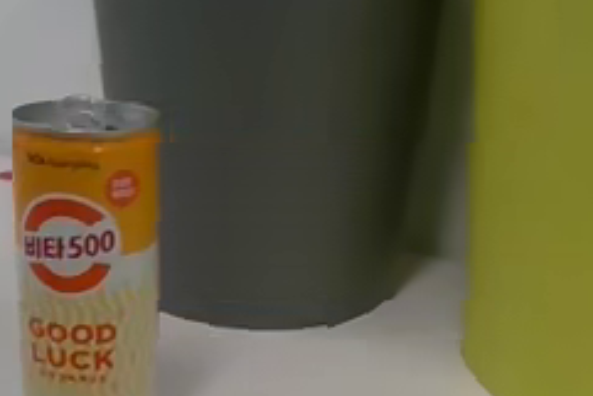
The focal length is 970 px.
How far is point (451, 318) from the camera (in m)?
0.528
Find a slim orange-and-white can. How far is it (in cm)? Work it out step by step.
Position in the image: (84, 193)
Endpoints: (18, 260), (156, 260)
Size in the image = 156 − 18 = 138 px
Actual size ≈ 4.9 cm
Distance from the camera = focal length × actual size / size in the image = 970 × 4.9 / 138 = 34.4 cm
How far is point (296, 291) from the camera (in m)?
0.492
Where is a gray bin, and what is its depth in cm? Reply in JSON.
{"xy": [286, 45], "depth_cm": 43.1}
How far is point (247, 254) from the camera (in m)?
0.480
